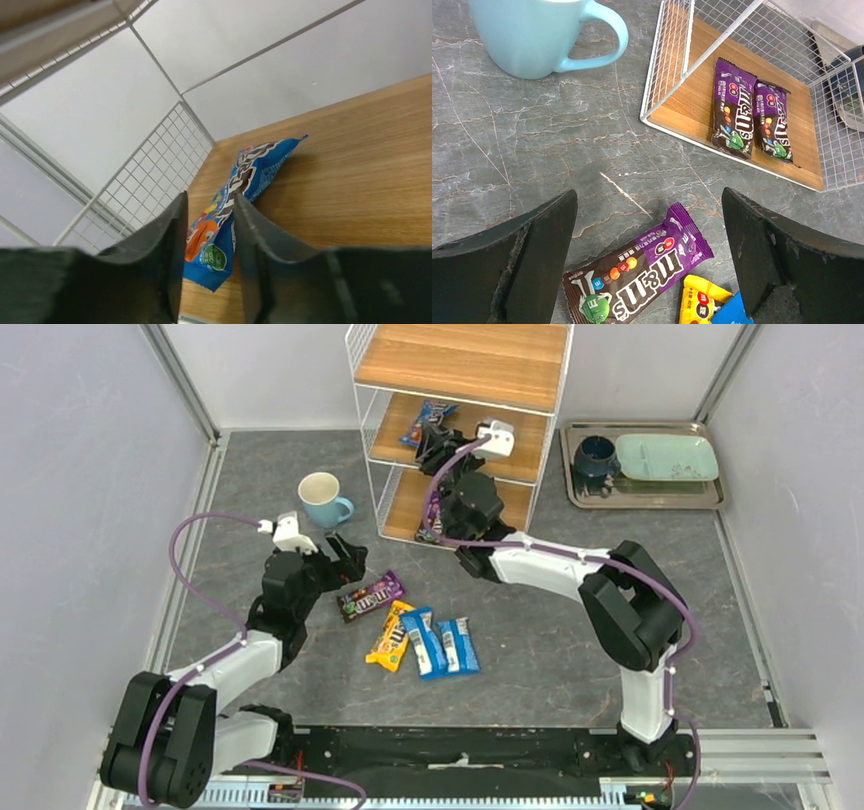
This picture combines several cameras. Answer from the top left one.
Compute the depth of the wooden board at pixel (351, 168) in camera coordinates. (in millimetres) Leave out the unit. 164
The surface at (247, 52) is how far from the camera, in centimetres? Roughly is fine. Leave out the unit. 39
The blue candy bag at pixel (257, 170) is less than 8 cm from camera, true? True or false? False.
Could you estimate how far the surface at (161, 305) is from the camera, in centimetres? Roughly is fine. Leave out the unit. 6
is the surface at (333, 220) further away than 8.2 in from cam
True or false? False.
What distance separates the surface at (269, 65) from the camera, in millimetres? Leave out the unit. 395
